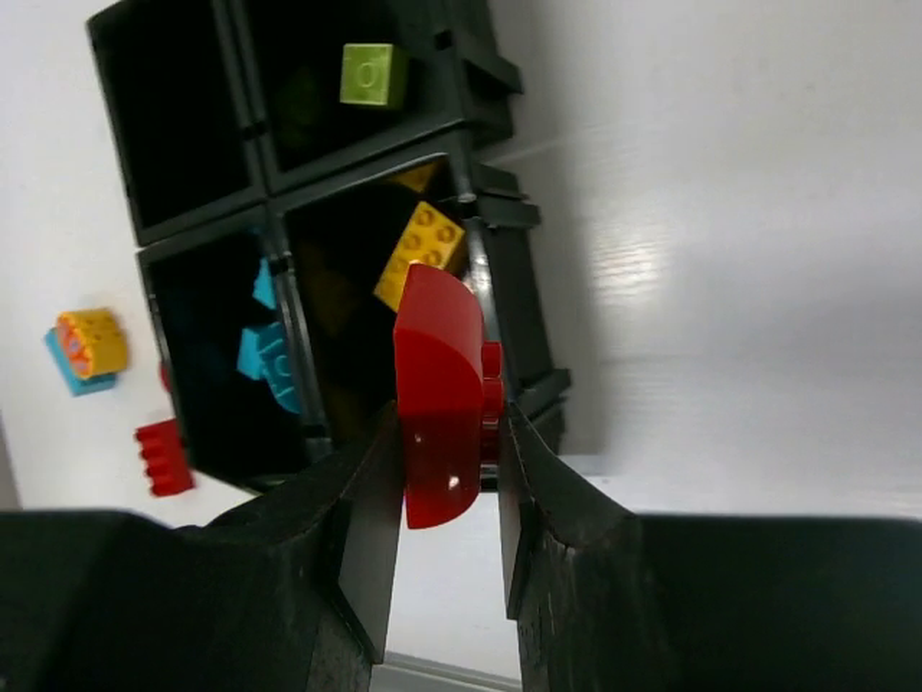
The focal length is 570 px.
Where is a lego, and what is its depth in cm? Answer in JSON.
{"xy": [376, 68], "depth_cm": 31.3}
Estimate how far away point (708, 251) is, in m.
0.27
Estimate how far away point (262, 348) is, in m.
0.36
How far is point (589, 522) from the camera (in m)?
0.07
